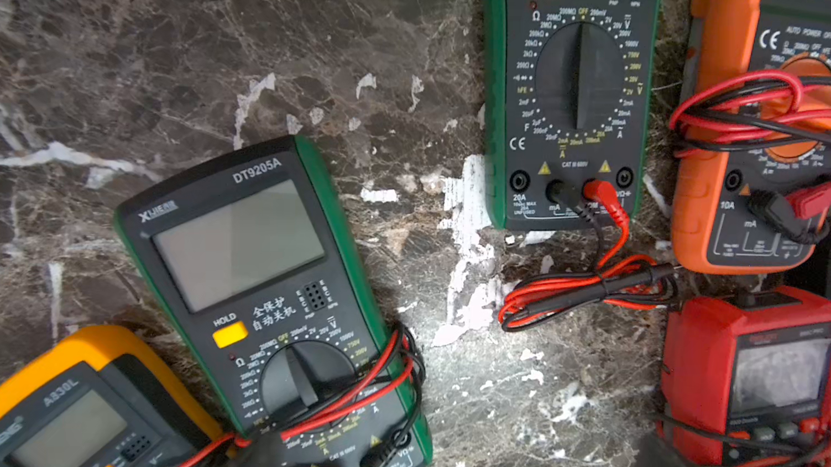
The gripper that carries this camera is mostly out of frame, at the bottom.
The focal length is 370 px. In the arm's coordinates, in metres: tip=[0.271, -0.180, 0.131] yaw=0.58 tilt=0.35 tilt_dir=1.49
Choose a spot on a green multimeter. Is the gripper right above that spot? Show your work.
Green multimeter: at (273, 313)
Going straight down, the gripper lands at: (413, 300)
Error right in the picture ≈ -0.065 m
Error up in the picture ≈ 0.009 m (measured in the arm's xy plane; from this camera angle, the point appears below the landing spot)
Picture right, in the arm's axes = (cos(yaw), sin(yaw)) = (cos(0.58), sin(0.58)) = (0.836, 0.548)
Picture up, in the arm's axes = (-sin(yaw), cos(yaw)) = (-0.548, 0.836)
Move = error right * picture right + error up * picture up = -0.065 * (0.836, 0.548) + 0.009 * (-0.548, 0.836) = (-0.059, -0.028) m
Target = tip + move = (0.271, -0.180) + (-0.059, -0.028) = (0.212, -0.208) m
Distance to move = sqrt((-0.059)^2 + (-0.028)^2) = 0.065 m
Lined up (within 0.02 m)? 0.065 >= 0.02, so no
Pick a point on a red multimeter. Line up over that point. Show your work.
Red multimeter: at (745, 369)
Going straight down, the gripper lands at: (413, 300)
Error right in the picture ≈ 0.171 m
Error up in the picture ≈ -0.032 m
Picture right, in the arm's axes = (cos(yaw), sin(yaw)) = (cos(0.58), sin(0.58)) = (0.836, 0.548)
Picture up, in the arm's axes = (-sin(yaw), cos(yaw)) = (-0.548, 0.836)
Move = error right * picture right + error up * picture up = 0.171 * (0.836, 0.548) + (-0.032) * (-0.548, 0.836) = (0.160, 0.067) m
Target = tip + move = (0.271, -0.180) + (0.160, 0.067) = (0.431, -0.113) m
Distance to move = sqrt(0.160^2 + 0.067^2) = 0.173 m
Lined up to begin with (within 0.02 m)? 0.173 >= 0.02, so no
